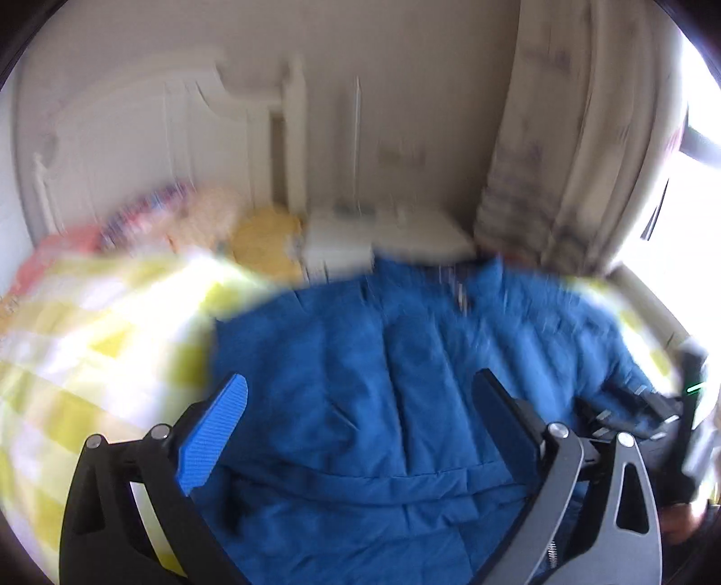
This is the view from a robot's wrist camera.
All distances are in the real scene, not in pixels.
Work out how far the spot at pixel (528, 88) is from the spot at pixel (335, 418).
Answer:
91.1cm.
Depth estimate for the spot at pixel (503, 204), please.
Answer:
71.5cm.
Length of the straight line joining the spot at pixel (502, 177) and the spot at pixel (385, 175)?
Answer:
40.6cm.
Find the distance between the spot at pixel (335, 418) and the camera.
Answer:
15.0cm.
Which would the camera see as farther away: the spot at pixel (385, 175) or the spot at pixel (442, 438)?
Answer:
The spot at pixel (385, 175).
Which is closer to where the photo was taken from, the spot at pixel (528, 88) or the spot at pixel (331, 180)?
Answer:
The spot at pixel (528, 88).
Determine the distance from the spot at pixel (331, 180) to the spot at pixel (442, 438).
Answer:
91.1cm.
how far away is the spot at pixel (502, 177) from the camera in this shot
Answer:
69.6cm.
